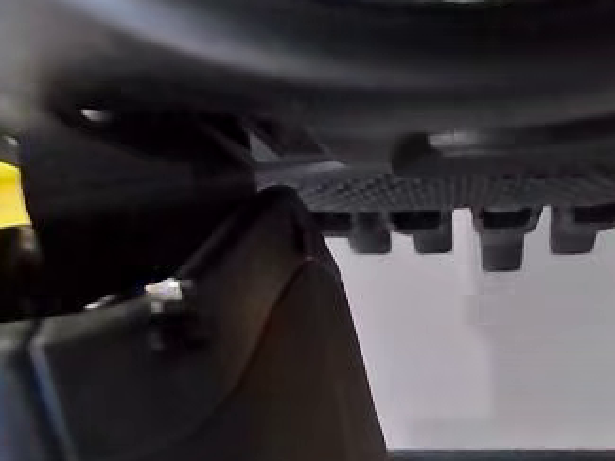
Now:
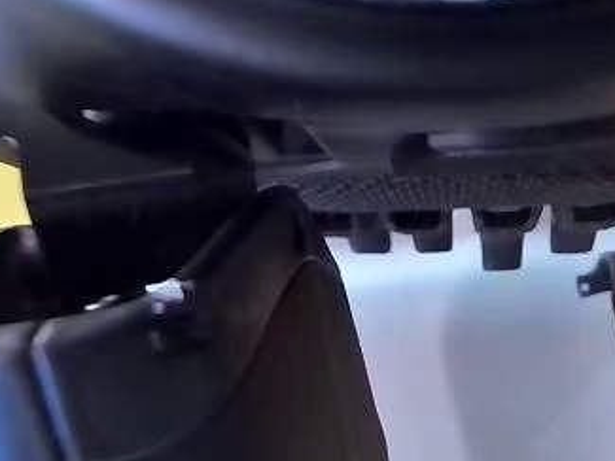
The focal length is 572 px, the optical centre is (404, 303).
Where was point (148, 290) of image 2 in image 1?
on the gripper
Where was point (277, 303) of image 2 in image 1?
on the gripper
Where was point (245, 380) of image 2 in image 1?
on the gripper
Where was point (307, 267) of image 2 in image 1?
on the gripper
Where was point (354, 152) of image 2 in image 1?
on the gripper
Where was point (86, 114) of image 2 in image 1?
on the gripper
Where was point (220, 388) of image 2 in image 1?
on the gripper
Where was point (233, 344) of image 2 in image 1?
on the gripper
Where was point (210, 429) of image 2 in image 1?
on the gripper
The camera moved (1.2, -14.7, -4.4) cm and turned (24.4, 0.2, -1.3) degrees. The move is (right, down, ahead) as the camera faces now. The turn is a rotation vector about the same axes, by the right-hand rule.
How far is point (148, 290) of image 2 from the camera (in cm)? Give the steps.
Match in image 1: it moves with the camera, so can't triangulate
Estimated depth ≈ 5.7 cm
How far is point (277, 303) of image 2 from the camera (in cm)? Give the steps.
Match in image 1: it moves with the camera, so can't triangulate
Estimated depth ≈ 7.0 cm
